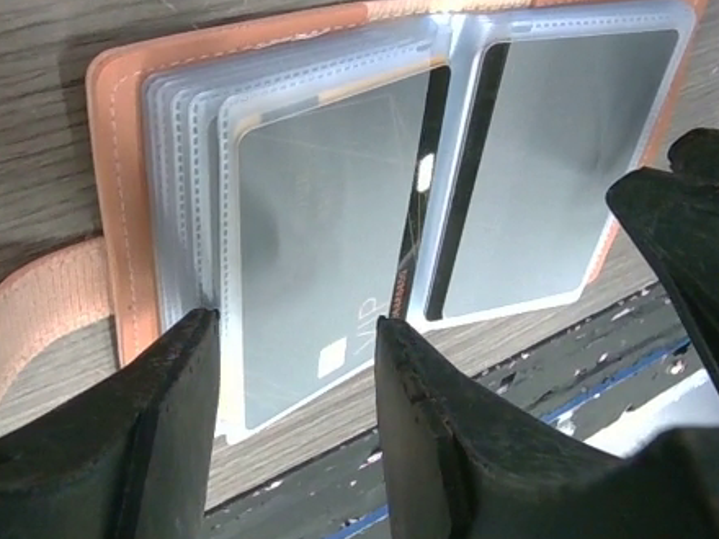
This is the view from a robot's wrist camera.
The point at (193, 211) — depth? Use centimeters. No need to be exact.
13 centimeters
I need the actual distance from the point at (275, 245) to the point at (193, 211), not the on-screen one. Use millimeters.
20 millimeters
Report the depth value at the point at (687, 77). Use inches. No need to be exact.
9 inches
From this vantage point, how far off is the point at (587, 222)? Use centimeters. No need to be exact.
21 centimeters
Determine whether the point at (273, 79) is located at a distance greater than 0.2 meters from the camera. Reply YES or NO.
NO
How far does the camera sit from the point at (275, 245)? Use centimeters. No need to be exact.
14 centimeters
